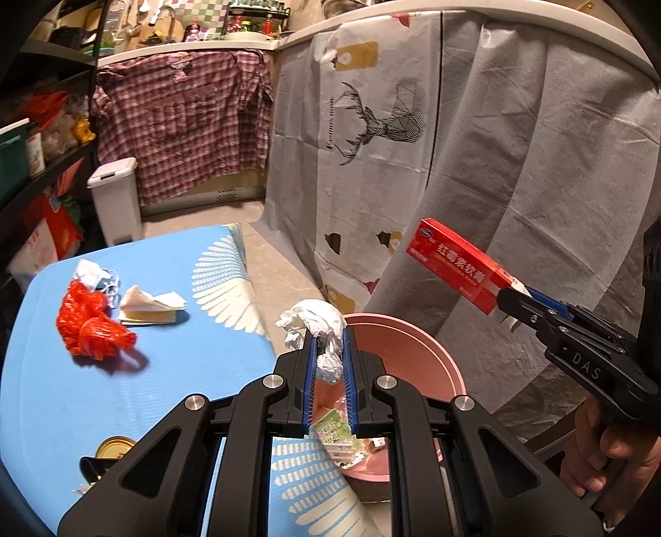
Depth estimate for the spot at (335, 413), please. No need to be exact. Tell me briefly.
About 0.45 m from the camera.
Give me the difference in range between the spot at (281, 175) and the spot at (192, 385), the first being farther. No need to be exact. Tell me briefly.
It's 0.70 m farther away.
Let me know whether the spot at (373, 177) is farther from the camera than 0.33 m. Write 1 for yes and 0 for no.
1
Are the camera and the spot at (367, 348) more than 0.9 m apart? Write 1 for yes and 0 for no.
0
